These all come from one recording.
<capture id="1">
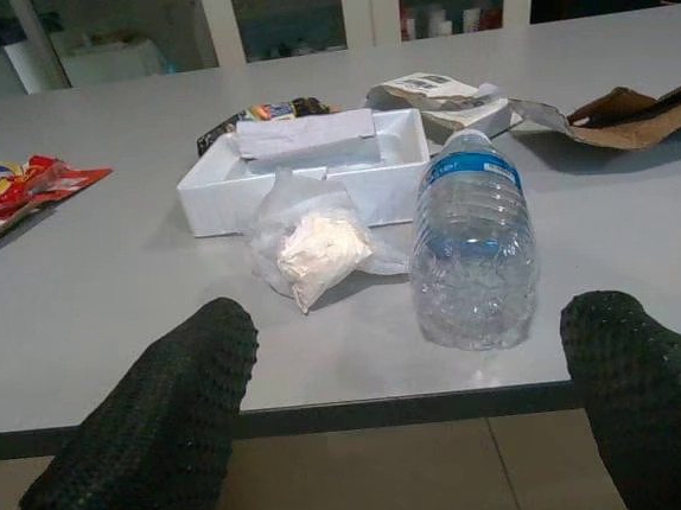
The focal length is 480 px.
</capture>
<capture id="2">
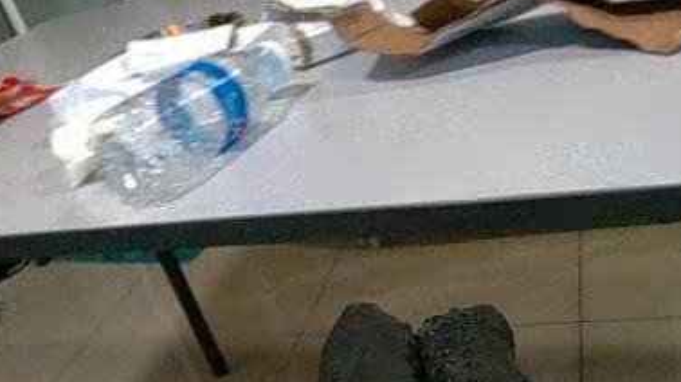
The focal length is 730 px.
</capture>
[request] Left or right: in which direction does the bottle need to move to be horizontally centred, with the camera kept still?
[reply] right
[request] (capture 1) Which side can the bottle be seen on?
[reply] right
